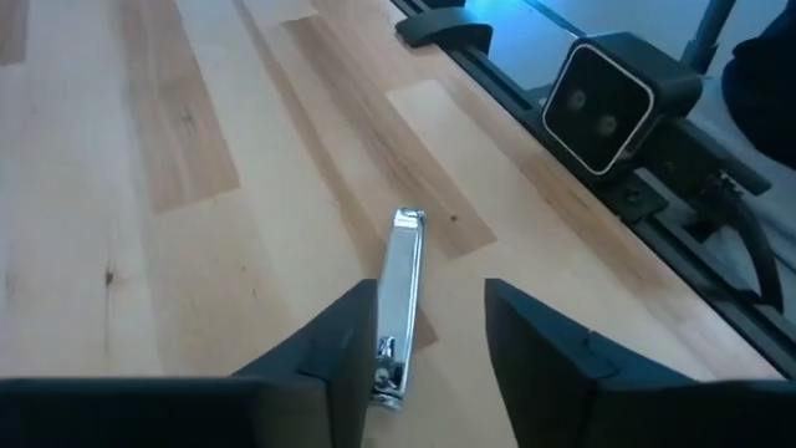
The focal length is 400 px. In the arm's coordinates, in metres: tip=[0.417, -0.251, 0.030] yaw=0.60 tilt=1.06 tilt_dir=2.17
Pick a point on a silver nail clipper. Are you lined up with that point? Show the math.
Silver nail clipper: at (399, 284)
Spot straight below the gripper: (430, 353)
Gap right in the picture ≈ -0.011 m
Gap up in the picture ≈ 0.021 m
Picture right, in the arm's axes = (cos(yaw), sin(yaw)) = (cos(0.60), sin(0.60)) = (0.825, 0.565)
Picture up, in the arm's axes = (-sin(yaw), cos(yaw)) = (-0.565, 0.825)
Move = gap right * picture right + gap up * picture up = -0.011 * (0.825, 0.565) + 0.021 * (-0.565, 0.825) = (-0.021, 0.011) m
Goal = tip + move = (0.417, -0.251) + (-0.021, 0.011) = (0.396, -0.240) m
Distance to move = sqrt((-0.021)^2 + 0.011^2) = 0.024 m
Lined up (within 0.02 m)? 0.024 >= 0.02, so no
